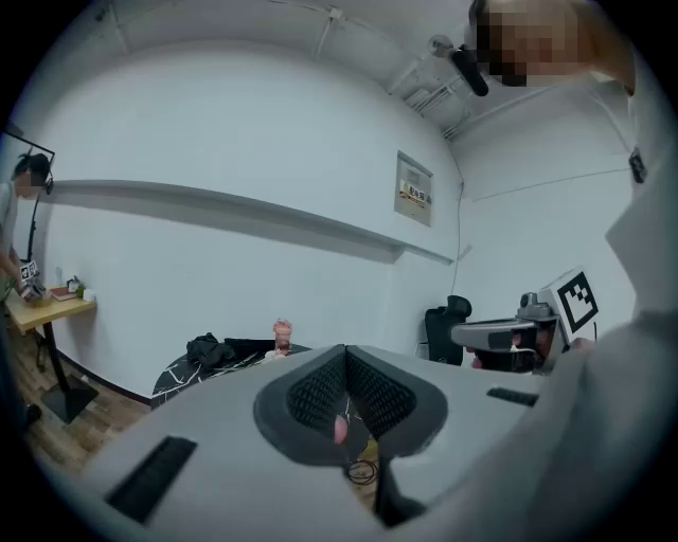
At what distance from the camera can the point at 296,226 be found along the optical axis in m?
0.930

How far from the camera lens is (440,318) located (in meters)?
1.140

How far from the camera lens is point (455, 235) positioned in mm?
1358

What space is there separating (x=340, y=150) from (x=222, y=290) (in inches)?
42.68

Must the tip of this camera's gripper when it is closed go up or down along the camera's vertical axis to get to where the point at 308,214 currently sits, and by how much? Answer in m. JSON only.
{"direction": "up", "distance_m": 0.340}

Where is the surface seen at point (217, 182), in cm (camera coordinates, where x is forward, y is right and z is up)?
(60.7, -60.2, 41.2)

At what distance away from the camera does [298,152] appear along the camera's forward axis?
2.511ft

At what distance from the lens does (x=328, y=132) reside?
837mm

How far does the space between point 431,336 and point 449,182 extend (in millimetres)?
1505

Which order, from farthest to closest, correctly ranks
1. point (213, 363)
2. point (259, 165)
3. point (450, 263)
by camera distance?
point (450, 263) → point (259, 165) → point (213, 363)

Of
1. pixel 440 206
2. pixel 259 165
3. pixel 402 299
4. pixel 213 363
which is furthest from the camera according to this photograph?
pixel 440 206

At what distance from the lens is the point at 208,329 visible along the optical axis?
71.9 centimetres

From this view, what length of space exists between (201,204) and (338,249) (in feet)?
2.876

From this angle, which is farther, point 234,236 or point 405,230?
point 405,230

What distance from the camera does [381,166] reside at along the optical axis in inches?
39.33

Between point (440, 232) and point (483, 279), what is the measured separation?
0.575 m

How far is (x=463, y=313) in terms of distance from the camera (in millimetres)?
1105

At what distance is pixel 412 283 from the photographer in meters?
1.194

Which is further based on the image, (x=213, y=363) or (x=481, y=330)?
(x=213, y=363)

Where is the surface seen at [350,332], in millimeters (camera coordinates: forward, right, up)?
(1084, 60, -468)

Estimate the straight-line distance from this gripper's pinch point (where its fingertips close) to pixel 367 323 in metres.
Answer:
1.109

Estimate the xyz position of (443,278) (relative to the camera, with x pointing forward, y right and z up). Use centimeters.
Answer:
(134.6, 95.0, -11.0)

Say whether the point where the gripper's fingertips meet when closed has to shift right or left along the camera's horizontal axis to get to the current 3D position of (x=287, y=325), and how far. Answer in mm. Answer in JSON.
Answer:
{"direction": "left", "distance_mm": 284}

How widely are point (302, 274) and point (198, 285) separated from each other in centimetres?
60.5

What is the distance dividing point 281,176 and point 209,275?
0.665 meters

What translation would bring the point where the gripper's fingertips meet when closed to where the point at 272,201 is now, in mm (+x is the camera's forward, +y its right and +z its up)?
(613, -349, 379)
